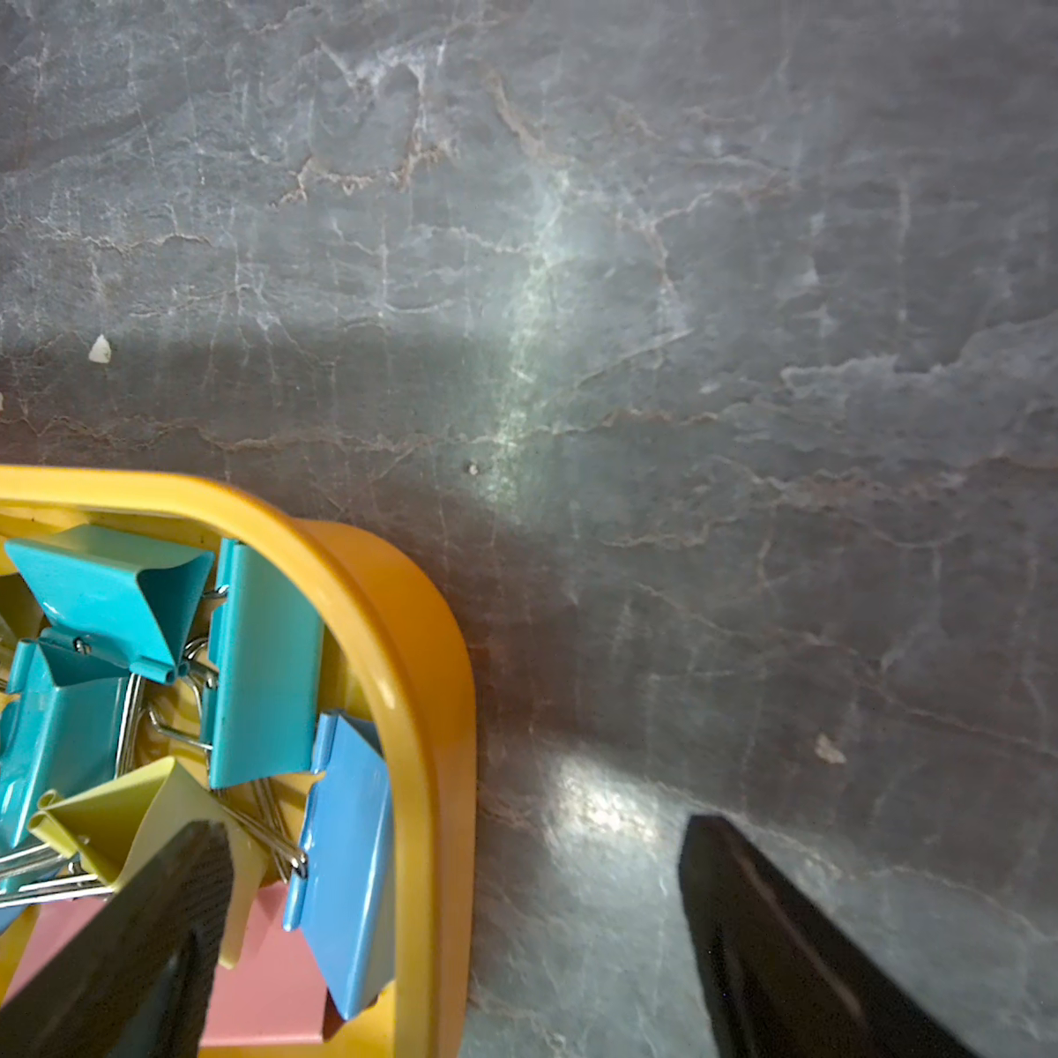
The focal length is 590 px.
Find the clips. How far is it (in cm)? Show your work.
Position in the image: (105, 595)
Opposite edges: (16, 567), (192, 619)
Size in the image = √((192 − 16)² + (619 − 567)²) = 184 px
Actual size ≈ 5.0 cm
Depth = focal length × actual size ÷ size in the image = 590 × 5.0 ÷ 184 = 16.0 cm
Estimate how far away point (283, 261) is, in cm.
16.5
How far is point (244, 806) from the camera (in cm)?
15.4
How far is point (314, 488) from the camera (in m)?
0.163
